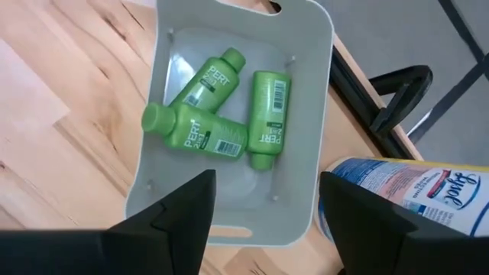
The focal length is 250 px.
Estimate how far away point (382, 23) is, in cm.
131.5
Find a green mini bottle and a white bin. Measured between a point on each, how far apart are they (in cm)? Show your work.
Green mini bottle: at (209, 88), depth ≈ 23.2 cm
White bin: at (283, 40), depth ≈ 25.1 cm
Difference across the image ≈ 8.8 cm
Depth difference = 25.1 - 23.2 = 1.9 cm
Distance = √(difference across the image² + depth difference²) = √(8.8² + 1.9²) = 9.0 cm
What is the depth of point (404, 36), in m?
1.355
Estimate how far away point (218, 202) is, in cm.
25.7
